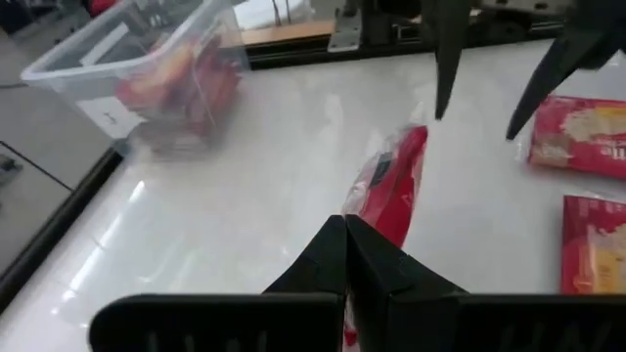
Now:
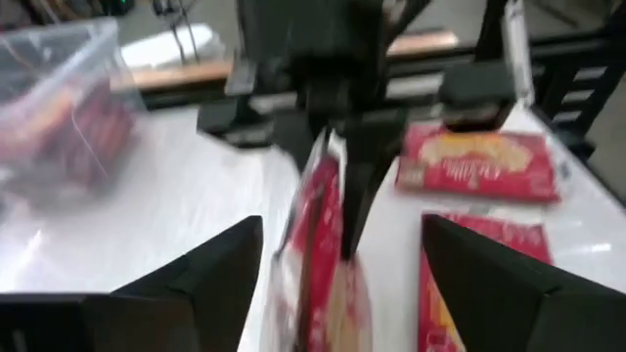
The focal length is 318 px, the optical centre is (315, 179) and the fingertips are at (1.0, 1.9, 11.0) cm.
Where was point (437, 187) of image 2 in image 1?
[587, 168]
